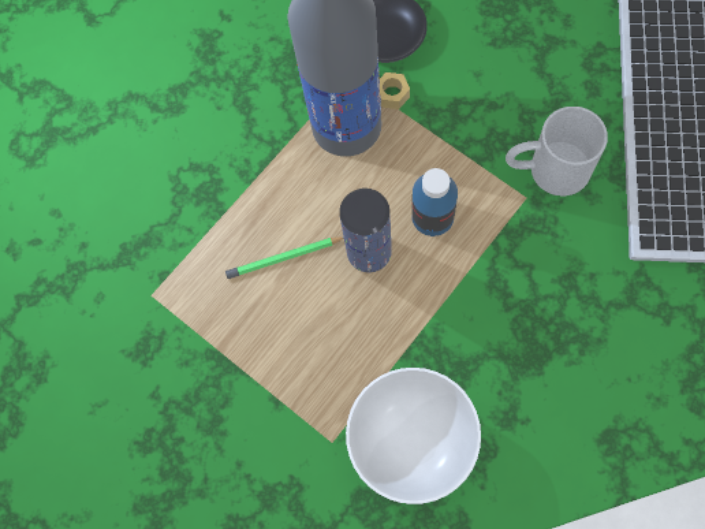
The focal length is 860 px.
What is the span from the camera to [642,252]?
98.6 cm

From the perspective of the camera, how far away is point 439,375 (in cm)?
90.8

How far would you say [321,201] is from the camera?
41.10 inches

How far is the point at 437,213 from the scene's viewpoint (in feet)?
3.130

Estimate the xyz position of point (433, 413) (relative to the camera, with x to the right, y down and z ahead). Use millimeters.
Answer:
(91, 165, 949)

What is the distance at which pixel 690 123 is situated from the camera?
1030 mm

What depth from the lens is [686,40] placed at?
3.500 feet

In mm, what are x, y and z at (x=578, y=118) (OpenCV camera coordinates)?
(262, -169, 985)

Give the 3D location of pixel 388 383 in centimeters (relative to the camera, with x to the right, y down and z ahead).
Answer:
(4.0, 12.9, 93.0)

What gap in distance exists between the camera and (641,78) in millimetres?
1053

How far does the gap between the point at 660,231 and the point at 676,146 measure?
0.114 meters

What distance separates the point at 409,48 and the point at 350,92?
21.4 cm

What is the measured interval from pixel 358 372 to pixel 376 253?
0.455ft

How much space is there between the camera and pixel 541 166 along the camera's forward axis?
992 mm

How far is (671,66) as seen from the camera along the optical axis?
1.056 m
